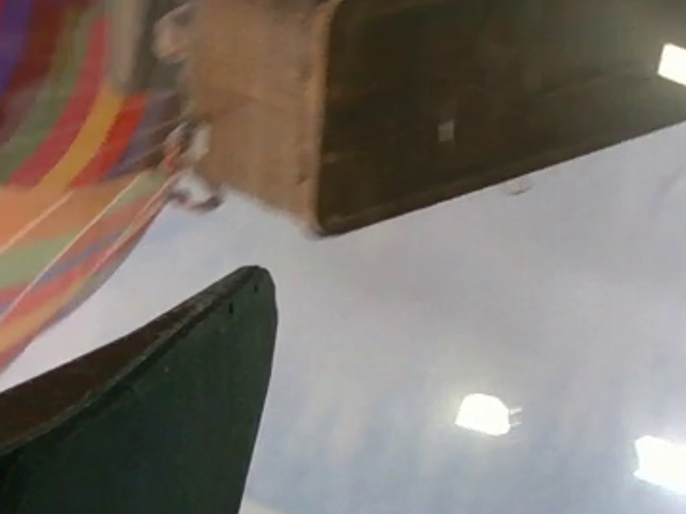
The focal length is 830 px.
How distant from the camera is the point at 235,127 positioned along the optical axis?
10.64 inches

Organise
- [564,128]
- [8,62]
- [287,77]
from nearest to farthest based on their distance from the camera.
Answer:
[564,128] → [287,77] → [8,62]

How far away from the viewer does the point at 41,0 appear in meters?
0.284

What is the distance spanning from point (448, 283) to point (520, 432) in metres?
0.051

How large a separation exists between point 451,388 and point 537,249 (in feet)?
0.167

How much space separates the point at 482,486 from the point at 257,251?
10.2 centimetres

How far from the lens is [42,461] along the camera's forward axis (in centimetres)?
7.9

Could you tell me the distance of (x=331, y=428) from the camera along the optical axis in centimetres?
27.0

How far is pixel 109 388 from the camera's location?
97mm

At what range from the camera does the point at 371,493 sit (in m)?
0.269

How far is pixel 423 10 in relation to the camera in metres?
0.251

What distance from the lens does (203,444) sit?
11.6cm

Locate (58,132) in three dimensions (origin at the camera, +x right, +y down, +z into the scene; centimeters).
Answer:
(-9.0, -4.1, 28.6)

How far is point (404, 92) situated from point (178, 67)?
0.242 ft

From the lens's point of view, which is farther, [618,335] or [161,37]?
[161,37]

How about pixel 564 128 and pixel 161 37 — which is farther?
pixel 161 37

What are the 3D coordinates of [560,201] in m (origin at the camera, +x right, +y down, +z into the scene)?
(0.067, -0.017, 0.245)

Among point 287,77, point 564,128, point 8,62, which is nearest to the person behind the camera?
point 564,128

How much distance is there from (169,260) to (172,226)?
1.1 cm

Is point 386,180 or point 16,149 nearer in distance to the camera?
point 386,180

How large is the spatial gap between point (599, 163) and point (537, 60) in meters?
0.037

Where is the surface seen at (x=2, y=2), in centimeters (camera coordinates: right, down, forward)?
(-10.9, -8.4, 28.8)

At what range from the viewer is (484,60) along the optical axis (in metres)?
0.247
